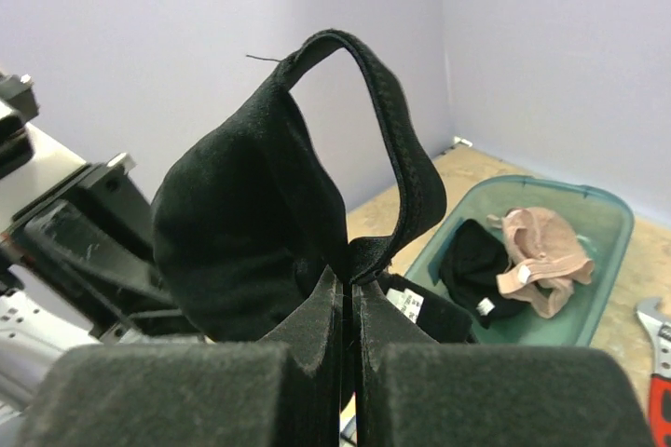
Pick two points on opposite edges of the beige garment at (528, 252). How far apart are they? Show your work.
Real size ≈ 14.1 cm
Opposite edges: (500, 222), (570, 296)
Size in pixels = √((570 - 500)² + (296 - 222)²) = 102 px
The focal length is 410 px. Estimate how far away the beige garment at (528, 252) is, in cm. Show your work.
Depth = focal length · real size / size in pixels = 410 · 14.1 / 102 = 56.7 cm
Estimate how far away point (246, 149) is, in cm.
12.2
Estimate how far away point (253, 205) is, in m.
0.13
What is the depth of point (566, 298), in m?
0.56
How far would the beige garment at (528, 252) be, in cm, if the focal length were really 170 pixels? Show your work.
Depth = focal length · real size / size in pixels = 170 · 14.1 / 102 = 23.5 cm
